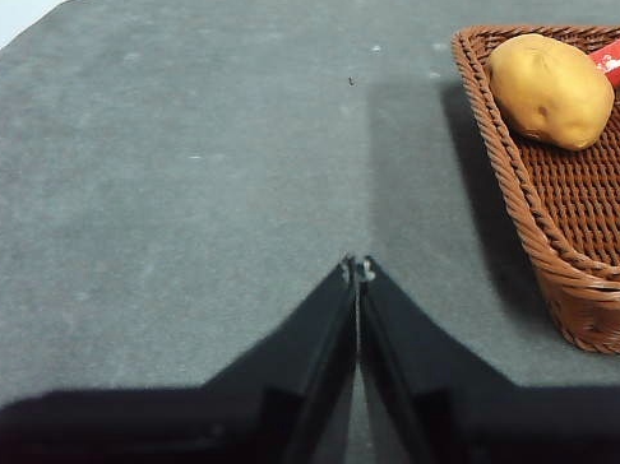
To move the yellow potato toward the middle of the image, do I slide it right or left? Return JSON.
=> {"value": "left"}
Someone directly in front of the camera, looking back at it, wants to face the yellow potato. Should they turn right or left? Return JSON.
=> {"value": "left"}
